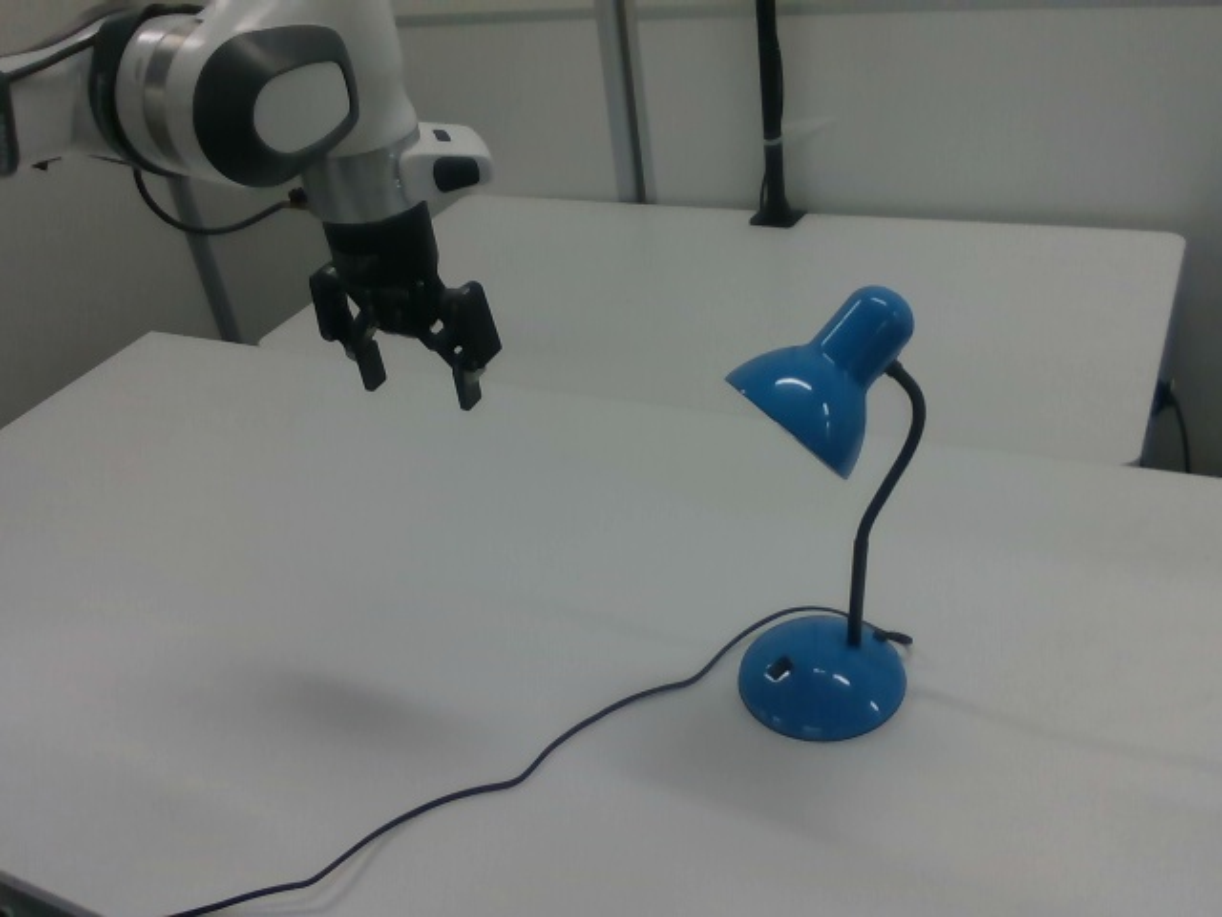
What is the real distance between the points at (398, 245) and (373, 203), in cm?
3.9
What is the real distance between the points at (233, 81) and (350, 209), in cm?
13.8
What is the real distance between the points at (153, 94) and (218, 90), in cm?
4.6
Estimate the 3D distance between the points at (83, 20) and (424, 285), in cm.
26.9
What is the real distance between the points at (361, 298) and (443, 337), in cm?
7.0
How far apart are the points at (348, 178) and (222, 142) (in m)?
0.113
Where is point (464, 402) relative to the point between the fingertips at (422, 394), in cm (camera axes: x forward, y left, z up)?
-3.3, -3.8, -0.8
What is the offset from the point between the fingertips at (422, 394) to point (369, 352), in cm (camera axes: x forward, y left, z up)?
0.0, 4.2, 3.3
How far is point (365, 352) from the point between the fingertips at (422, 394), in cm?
5.5
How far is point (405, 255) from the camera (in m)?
0.812
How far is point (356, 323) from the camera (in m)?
0.879
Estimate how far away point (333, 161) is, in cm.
75.6
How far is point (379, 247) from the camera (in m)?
0.801
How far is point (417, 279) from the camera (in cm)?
82.6
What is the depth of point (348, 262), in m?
0.813
